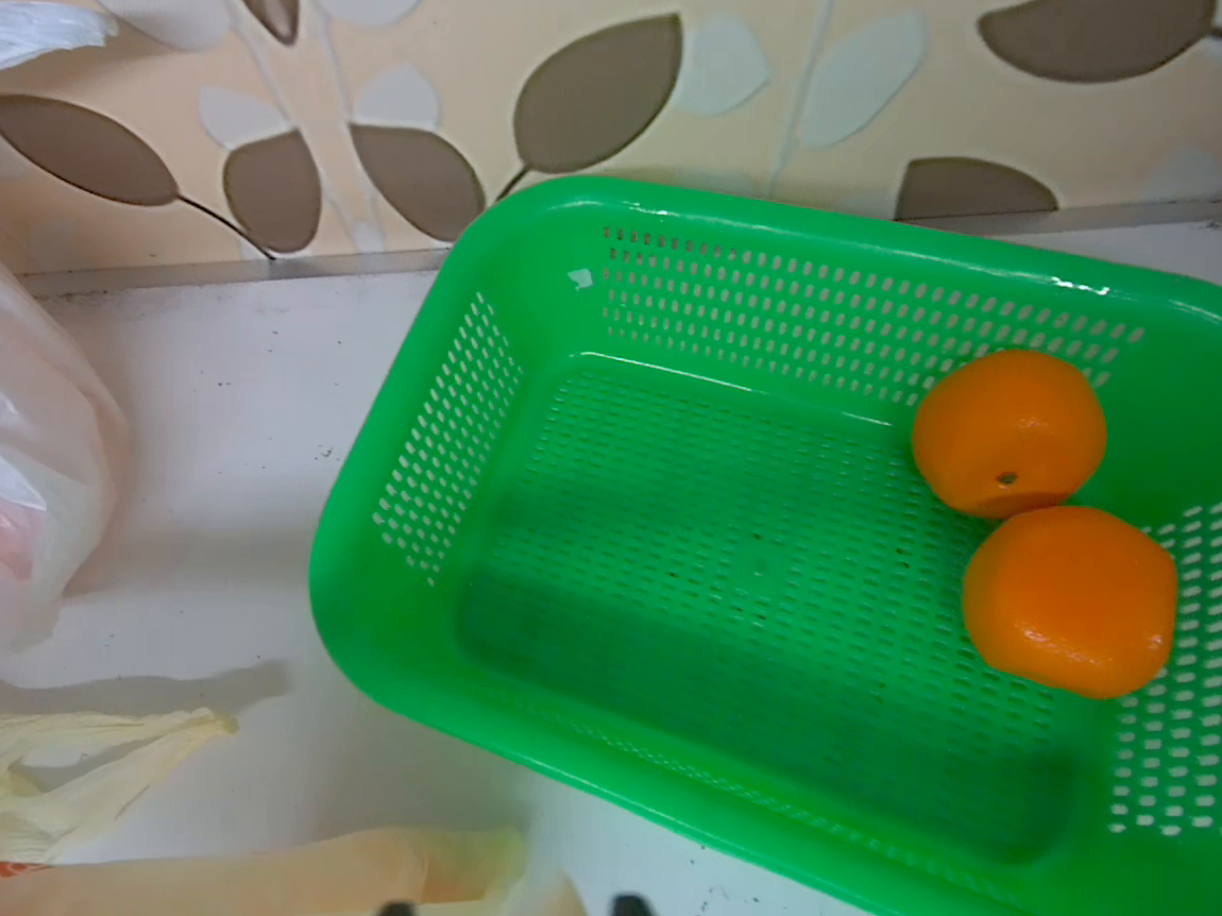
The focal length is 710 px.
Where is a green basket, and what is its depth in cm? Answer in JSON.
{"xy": [848, 247], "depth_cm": 33.3}
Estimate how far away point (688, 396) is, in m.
0.418
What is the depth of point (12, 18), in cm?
33.1
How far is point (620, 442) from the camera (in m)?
0.414
